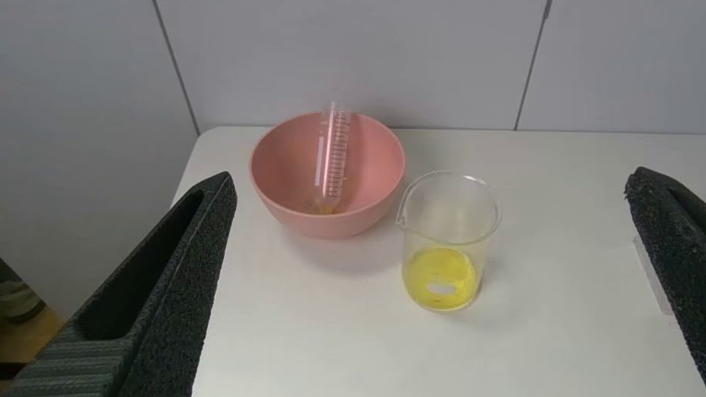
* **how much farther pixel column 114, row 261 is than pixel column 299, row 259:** 38.6cm
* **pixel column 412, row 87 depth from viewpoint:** 57.4cm
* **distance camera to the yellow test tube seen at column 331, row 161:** 50.6cm
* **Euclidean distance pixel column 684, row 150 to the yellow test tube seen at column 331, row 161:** 43.7cm
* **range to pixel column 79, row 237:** 83.3cm
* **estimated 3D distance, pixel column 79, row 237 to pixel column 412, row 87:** 60.5cm
